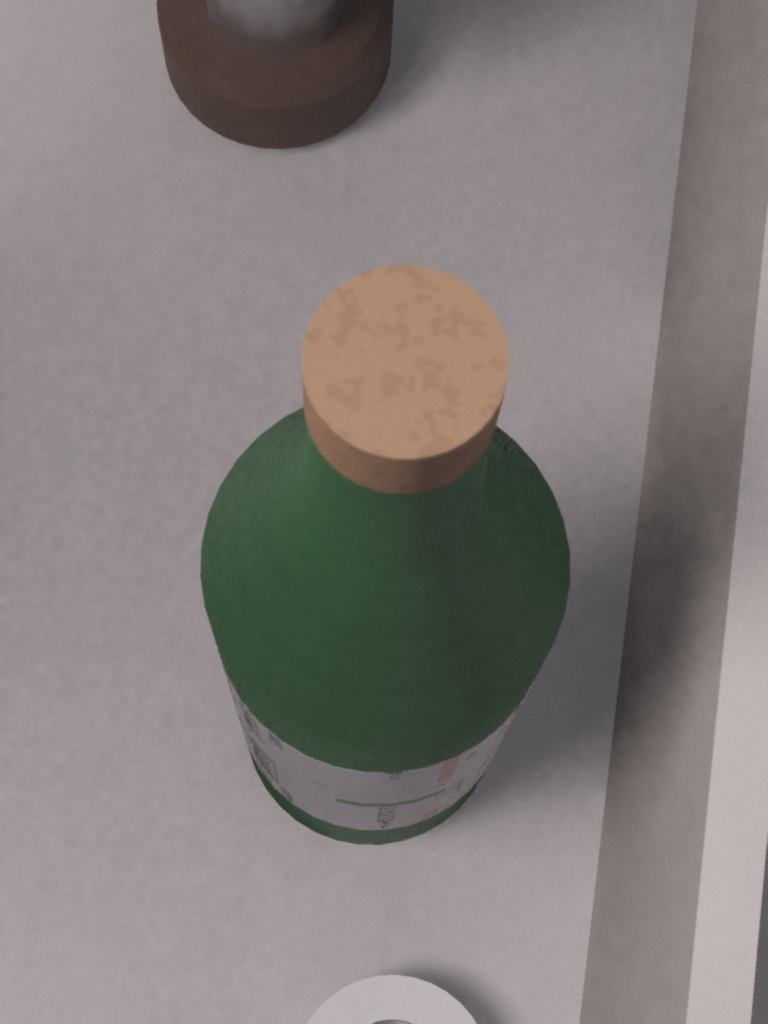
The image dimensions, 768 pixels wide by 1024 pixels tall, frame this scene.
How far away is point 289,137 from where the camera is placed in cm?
59.1

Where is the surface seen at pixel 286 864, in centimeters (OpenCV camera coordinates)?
(-2.9, 10.4, 53.7)

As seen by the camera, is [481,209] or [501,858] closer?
[501,858]

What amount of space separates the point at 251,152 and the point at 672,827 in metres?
0.29

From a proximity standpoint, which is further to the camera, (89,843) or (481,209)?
(481,209)

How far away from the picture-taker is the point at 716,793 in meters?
0.38

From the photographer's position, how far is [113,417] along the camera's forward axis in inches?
22.64

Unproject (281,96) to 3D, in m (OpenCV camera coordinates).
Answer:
(-0.032, -0.131, 0.571)

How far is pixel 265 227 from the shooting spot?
1.951 feet

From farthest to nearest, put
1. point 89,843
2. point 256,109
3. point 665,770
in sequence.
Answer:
point 256,109 → point 89,843 → point 665,770

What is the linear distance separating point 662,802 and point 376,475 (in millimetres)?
197

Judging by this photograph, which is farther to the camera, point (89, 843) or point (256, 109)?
point (256, 109)

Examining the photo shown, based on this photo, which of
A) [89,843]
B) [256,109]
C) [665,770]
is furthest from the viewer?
[256,109]

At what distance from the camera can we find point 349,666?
1.117 ft

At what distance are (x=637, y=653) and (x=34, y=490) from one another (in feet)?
0.64

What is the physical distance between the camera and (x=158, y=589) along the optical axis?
560 mm

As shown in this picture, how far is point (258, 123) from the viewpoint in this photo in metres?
0.58

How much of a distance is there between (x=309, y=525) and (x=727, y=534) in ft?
0.39

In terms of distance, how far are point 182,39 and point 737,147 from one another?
0.19 metres

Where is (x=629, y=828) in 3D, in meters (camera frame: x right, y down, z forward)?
(0.066, 0.085, 0.484)

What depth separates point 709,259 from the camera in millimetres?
496

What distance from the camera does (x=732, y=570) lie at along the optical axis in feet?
1.28

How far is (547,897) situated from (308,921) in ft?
0.23
